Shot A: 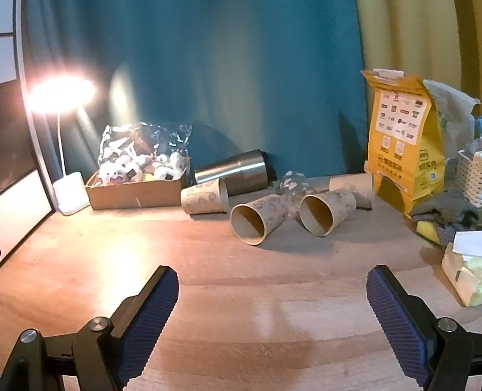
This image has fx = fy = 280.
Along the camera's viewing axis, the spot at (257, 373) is 244 millimeters out.
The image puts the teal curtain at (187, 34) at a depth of 525 millimeters.
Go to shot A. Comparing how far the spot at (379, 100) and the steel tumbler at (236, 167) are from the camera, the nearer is the spot at (379, 100).
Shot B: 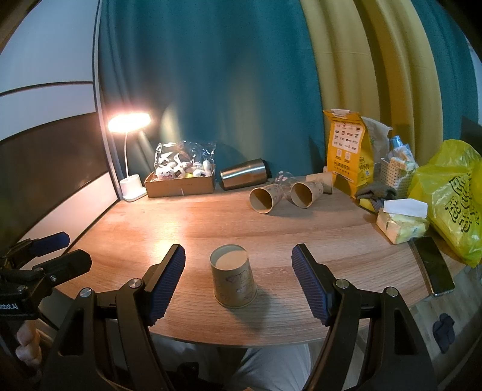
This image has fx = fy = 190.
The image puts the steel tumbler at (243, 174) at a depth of 622 millimeters.
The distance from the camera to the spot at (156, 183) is 607 millimeters.
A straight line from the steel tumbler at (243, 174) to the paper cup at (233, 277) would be 435 millimeters long.
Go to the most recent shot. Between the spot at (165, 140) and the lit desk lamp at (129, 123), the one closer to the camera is the lit desk lamp at (129, 123).
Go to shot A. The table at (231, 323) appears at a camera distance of 310 millimeters.
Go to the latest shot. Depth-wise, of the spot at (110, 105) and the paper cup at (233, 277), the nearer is the paper cup at (233, 277).
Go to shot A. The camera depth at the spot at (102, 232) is 532 millimeters.
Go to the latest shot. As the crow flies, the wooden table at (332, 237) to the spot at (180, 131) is 603 millimeters.
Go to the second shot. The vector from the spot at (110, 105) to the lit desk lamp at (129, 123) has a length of 146 millimeters.
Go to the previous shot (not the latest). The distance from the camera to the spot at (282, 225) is 487 millimeters.
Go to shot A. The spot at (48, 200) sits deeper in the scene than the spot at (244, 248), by 186 millimeters.
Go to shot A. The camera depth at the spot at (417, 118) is 371 millimeters.
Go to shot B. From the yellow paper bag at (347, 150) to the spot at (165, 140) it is 634 millimeters.
